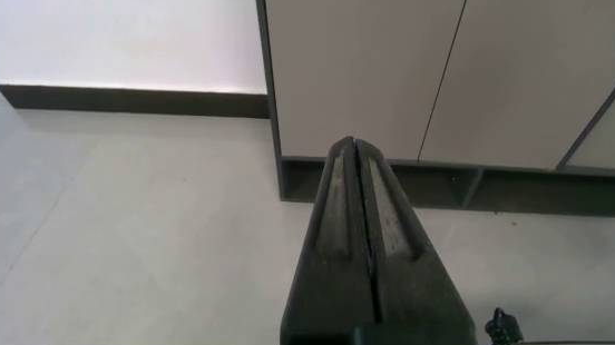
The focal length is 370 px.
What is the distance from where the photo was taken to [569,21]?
1.065 feet

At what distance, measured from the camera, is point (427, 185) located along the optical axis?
0.580 metres

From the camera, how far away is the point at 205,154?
644 millimetres

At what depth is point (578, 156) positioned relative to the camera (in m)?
0.451

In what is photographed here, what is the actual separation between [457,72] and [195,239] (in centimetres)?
41.3

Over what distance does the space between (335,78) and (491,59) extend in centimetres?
16.3

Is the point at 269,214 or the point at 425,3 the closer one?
the point at 425,3

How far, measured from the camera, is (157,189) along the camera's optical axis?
59.5cm

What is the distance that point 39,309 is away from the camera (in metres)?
0.474

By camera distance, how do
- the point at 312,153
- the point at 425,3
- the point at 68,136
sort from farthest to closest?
the point at 68,136 → the point at 312,153 → the point at 425,3

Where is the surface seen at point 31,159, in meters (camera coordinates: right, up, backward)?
(-0.475, 0.022, -0.640)

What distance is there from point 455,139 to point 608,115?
0.171m

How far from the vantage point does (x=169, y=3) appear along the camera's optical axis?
551mm

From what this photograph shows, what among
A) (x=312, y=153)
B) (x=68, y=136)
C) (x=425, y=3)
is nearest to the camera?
(x=425, y=3)

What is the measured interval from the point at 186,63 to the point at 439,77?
43.8 cm

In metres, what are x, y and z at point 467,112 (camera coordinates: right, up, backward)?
(0.188, 0.070, -0.416)

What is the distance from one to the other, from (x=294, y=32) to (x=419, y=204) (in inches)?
13.28

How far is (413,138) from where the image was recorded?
45.4 cm

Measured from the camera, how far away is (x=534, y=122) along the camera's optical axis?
41.9 cm

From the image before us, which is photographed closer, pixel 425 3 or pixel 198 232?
pixel 425 3

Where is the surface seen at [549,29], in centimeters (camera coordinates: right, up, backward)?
(23.3, 13.8, -33.3)

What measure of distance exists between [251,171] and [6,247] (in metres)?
0.360
